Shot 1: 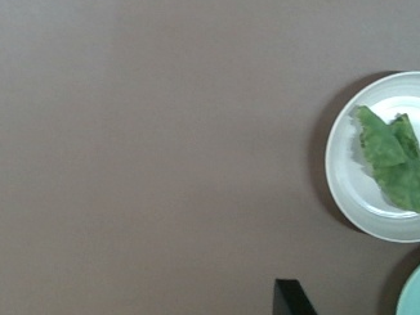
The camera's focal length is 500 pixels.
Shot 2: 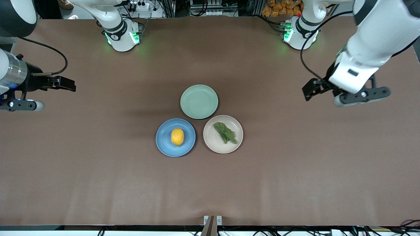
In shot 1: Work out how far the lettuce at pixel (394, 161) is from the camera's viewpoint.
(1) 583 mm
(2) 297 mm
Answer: (1) 583 mm
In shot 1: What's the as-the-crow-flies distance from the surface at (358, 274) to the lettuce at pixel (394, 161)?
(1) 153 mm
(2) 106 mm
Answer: (1) 153 mm
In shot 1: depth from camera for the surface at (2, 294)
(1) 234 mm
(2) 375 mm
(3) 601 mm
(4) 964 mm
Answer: (3) 601 mm
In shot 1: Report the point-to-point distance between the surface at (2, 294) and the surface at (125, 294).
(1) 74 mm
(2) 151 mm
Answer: (2) 151 mm
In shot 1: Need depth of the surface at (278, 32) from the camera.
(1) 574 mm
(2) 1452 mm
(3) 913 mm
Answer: (1) 574 mm
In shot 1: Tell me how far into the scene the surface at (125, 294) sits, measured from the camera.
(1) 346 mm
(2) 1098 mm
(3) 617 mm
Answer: (3) 617 mm
